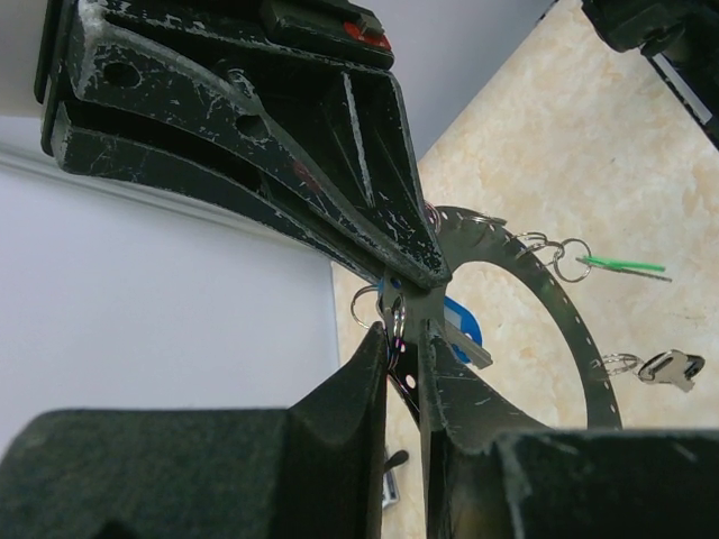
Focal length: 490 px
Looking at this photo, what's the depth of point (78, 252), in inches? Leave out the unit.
33.4

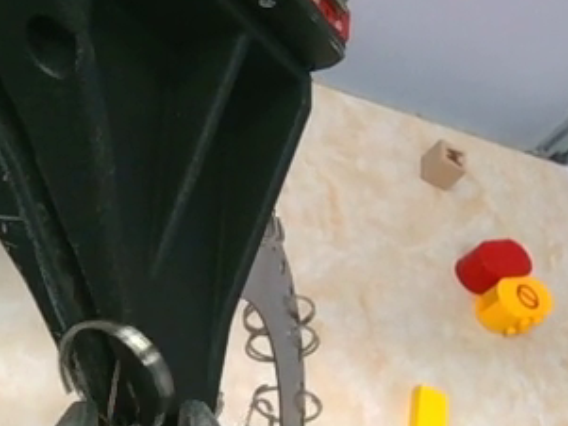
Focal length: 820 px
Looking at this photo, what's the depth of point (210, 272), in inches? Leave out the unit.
6.0

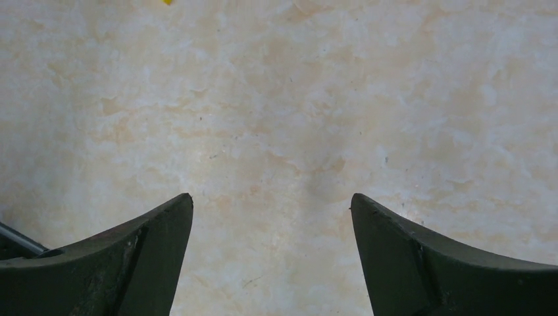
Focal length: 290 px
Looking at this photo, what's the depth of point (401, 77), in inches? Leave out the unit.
13.5

